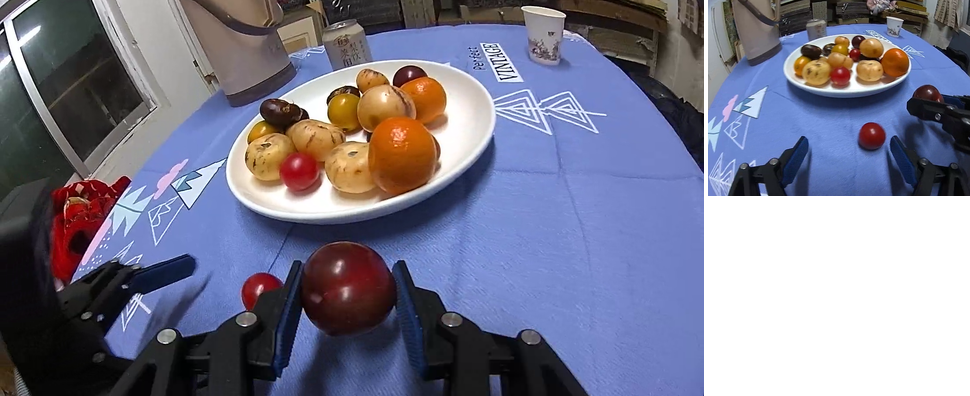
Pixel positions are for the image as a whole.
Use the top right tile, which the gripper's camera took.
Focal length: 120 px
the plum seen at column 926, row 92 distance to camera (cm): 10.1
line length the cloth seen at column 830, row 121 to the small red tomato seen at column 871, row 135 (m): 0.066
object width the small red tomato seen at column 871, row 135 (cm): 2.9
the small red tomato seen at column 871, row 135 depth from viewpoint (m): 0.115
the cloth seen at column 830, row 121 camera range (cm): 15.8
